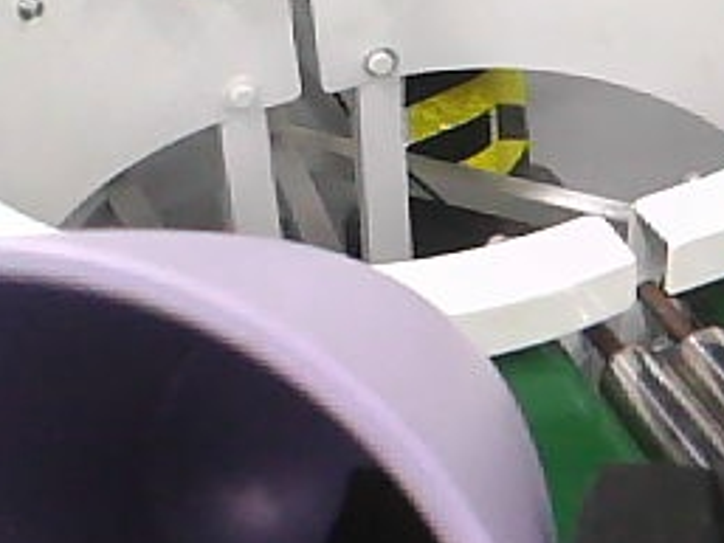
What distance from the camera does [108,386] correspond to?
0.175 meters

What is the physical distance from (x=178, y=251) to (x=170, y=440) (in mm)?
74

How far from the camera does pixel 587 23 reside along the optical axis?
1089mm

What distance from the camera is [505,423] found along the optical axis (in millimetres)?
130

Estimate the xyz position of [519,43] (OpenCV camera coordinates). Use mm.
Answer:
(127, -186, 1123)

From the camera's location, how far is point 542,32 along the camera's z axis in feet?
3.640

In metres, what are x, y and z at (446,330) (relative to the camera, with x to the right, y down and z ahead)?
(0.009, 0.006, 0.145)

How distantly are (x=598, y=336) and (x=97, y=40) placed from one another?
500mm

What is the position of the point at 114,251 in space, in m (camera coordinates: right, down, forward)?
(-0.019, -0.002, 0.110)

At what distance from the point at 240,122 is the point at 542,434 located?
0.592 meters

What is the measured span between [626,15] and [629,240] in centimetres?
47.3

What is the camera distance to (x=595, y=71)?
1110 mm

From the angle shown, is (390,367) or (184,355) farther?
(184,355)

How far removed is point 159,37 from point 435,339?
3.090 feet

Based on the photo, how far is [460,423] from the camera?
11.3cm

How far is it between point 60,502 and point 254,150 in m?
0.997

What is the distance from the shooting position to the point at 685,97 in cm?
106.8

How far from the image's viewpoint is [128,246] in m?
0.113

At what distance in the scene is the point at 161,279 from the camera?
0.107 meters
